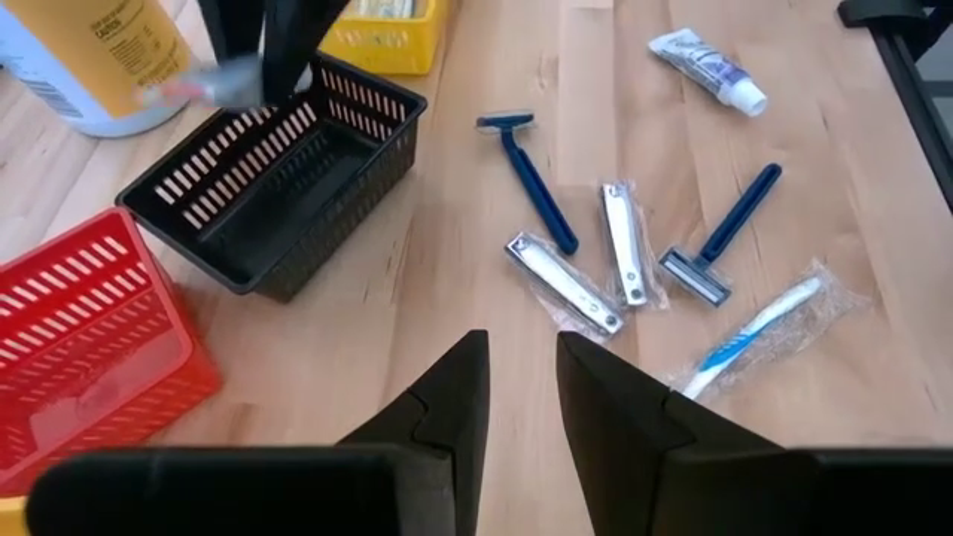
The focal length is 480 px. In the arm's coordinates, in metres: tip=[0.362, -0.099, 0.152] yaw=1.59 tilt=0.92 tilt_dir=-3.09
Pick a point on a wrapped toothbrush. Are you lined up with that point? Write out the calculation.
Wrapped toothbrush: pixel (760, 322)
Spot straight below the gripper: (513, 477)
Offset right in the image ≈ 0.135 m
Offset up in the image ≈ 0.075 m
Image right, in the arm's axes = (cos(yaw), sin(yaw)) = (cos(1.59), sin(1.59)) = (-0.019, 1.000)
Image up, in the arm's axes = (-sin(yaw), cos(yaw)) = (-1.000, -0.019)
Move = offset right × image right + offset up × image up = 0.135 × (-0.019, 1.000) + 0.075 × (-1.000, -0.019) = (-0.078, 0.134) m
Target = tip + move = (0.362, -0.099) + (-0.078, 0.134) = (0.284, 0.035) m
Distance to move = √((-0.078)² + 0.134²) = 0.155 m
Lined up (within 0.02 m)? 0.155 ≥ 0.02, so no
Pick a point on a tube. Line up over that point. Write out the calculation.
Tube: pixel (712, 70)
Spot straight below the gripper: (513, 477)
Offset right in the image ≈ 0.147 m
Offset up in the image ≈ 0.259 m
Image right, in the arm's axes = (cos(yaw), sin(yaw)) = (cos(1.59), sin(1.59)) = (-0.019, 1.000)
Image up, in the arm's axes = (-sin(yaw), cos(yaw)) = (-1.000, -0.019)
Move = offset right × image right + offset up × image up = 0.147 × (-0.019, 1.000) + 0.259 × (-1.000, -0.019) = (-0.262, 0.142) m
Target = tip + move = (0.362, -0.099) + (-0.262, 0.142) = (0.100, 0.043) m
Distance to move = √((-0.262)² + 0.142²) = 0.298 m
Lined up before the move (within 0.02 m)? 0.298 ≥ 0.02, so no
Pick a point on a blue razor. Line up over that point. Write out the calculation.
Blue razor: pixel (530, 182)
Spot straight below the gripper: (513, 477)
Offset right in the image ≈ 0.016 m
Offset up in the image ≈ 0.176 m
Image right, in the arm's axes = (cos(yaw), sin(yaw)) = (cos(1.59), sin(1.59)) = (-0.019, 1.000)
Image up, in the arm's axes = (-sin(yaw), cos(yaw)) = (-1.000, -0.019)
Move = offset right × image right + offset up × image up = 0.016 × (-0.019, 1.000) + 0.176 × (-1.000, -0.019) = (-0.176, 0.013) m
Target = tip + move = (0.362, -0.099) + (-0.176, 0.013) = (0.186, -0.086) m
Distance to move = √((-0.176)² + 0.013²) = 0.176 m
Lined up before the move (within 0.02 m)? 0.176 ≥ 0.02, so no
